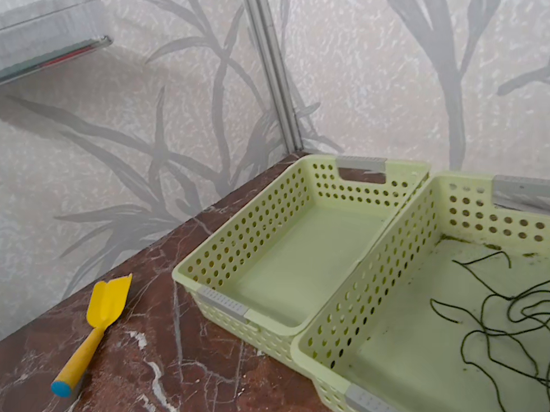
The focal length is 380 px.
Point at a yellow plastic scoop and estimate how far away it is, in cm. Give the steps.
Pixel: (111, 291)
Edges: (66, 397), (117, 278)
Size in the image = √((117 - 66)² + (397 - 278)²) = 129 px
Actual size ≈ 19.4 cm
Distance = focal length · actual size / size in the image = 380 · 19.4 / 129 = 57.1 cm
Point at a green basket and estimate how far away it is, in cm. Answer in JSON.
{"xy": [377, 352], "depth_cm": 38.9}
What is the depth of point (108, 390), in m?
0.470
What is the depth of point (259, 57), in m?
0.790
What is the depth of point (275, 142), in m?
0.876
